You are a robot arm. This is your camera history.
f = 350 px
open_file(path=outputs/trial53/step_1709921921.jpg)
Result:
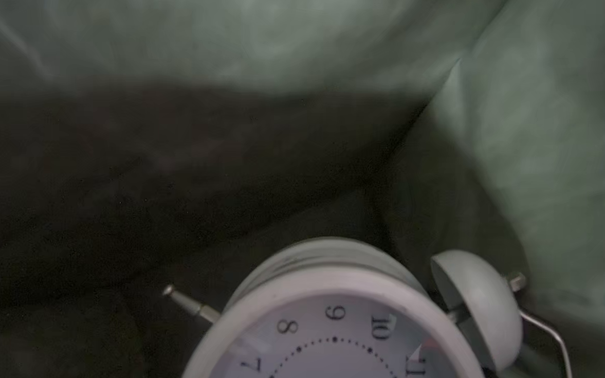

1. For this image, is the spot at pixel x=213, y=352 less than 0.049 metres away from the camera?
no
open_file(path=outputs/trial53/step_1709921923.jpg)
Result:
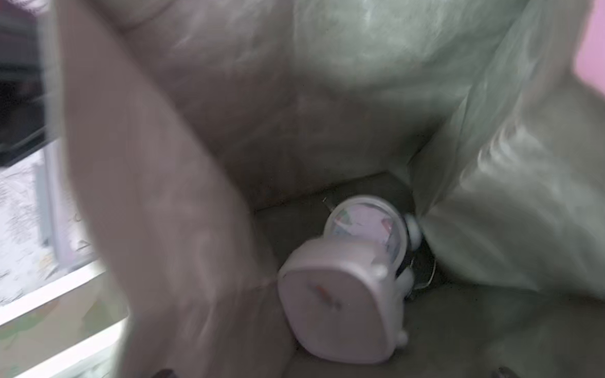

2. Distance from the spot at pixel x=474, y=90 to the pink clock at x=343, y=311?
Looks like 0.174 metres.
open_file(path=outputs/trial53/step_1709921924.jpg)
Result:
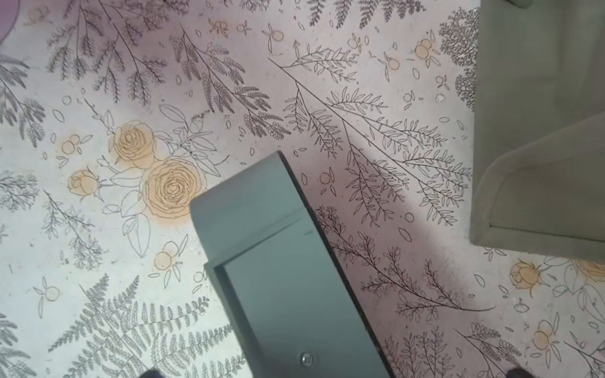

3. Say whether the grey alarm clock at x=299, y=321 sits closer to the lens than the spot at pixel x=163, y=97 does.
yes
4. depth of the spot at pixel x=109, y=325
It's 0.220 metres away.
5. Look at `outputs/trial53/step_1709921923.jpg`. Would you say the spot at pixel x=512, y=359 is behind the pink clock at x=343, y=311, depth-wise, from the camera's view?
no
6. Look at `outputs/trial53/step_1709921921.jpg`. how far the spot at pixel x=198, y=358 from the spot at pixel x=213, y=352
I get 0.003 metres.
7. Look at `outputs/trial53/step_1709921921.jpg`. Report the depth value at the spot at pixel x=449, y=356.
0.069 metres.
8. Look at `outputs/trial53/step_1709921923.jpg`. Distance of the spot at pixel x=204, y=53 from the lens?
Around 0.160 metres.
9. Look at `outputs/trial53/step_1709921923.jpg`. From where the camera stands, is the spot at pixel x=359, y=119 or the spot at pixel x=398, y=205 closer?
The closer one is the spot at pixel x=359, y=119.
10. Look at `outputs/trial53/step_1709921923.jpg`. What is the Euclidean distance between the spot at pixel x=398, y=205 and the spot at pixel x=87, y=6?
Around 0.309 metres, point to point.
